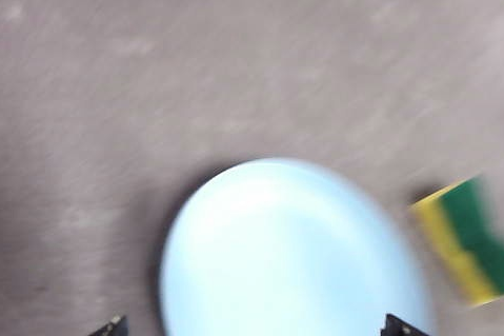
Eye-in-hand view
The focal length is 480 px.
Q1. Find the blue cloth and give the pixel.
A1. not in the image

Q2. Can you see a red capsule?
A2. no

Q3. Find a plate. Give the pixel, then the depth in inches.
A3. [295, 310], 13.0 in

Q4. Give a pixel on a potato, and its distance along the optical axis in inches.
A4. can't see any potato

